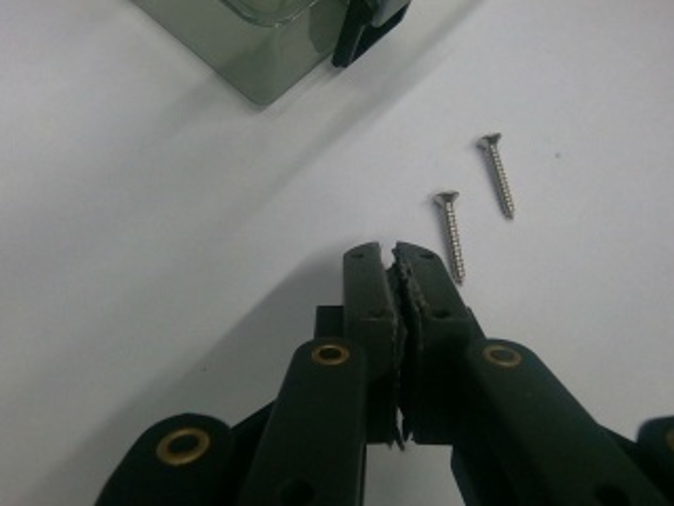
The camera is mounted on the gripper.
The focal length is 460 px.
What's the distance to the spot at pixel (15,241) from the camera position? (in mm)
about 104 mm
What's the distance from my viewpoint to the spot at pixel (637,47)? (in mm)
about 158 mm
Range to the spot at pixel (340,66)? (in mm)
about 124 mm
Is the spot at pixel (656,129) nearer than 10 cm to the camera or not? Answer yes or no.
no
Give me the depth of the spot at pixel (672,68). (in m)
about 0.158 m
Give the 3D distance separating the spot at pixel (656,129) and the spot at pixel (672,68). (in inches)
about 1.2 in
